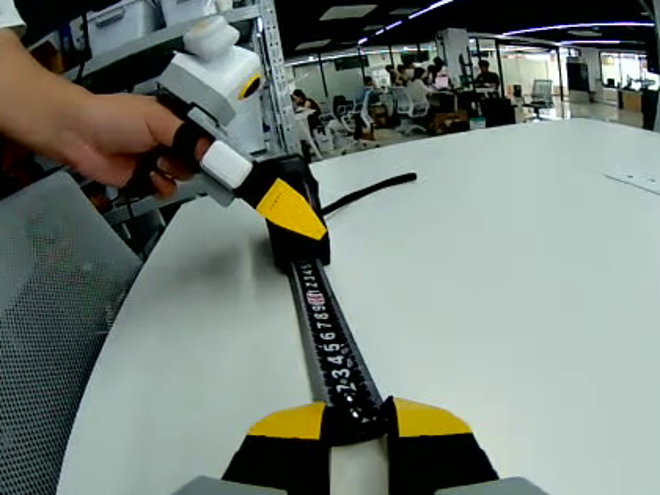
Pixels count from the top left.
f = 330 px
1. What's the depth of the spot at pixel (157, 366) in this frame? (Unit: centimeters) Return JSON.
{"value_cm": 18.6}
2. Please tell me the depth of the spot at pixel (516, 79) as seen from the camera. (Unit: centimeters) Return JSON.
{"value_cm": 472.7}
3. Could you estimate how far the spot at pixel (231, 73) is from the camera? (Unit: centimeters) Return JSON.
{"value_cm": 23.1}
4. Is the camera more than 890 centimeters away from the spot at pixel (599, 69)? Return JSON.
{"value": false}
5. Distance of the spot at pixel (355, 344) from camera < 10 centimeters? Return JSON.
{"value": false}
